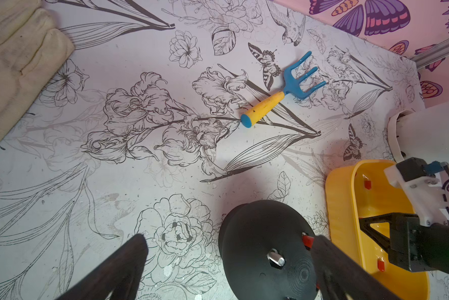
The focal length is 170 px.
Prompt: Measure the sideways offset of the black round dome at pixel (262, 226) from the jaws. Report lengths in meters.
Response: Around 0.035 meters right.

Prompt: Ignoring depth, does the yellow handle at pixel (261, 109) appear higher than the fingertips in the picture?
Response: Yes.

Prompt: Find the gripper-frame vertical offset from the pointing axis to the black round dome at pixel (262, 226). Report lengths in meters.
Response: For the arm to point straight at the black round dome at pixel (262, 226), its up/down shift in gripper coordinates is 0.063 meters down.

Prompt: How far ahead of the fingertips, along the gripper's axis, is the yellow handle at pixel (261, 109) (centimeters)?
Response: The yellow handle at pixel (261, 109) is 23.1 centimeters ahead.

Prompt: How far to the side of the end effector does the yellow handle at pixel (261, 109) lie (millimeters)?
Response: Just about 54 millimeters right.

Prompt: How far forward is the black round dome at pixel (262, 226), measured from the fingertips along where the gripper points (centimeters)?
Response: Estimated 6.4 centimeters.

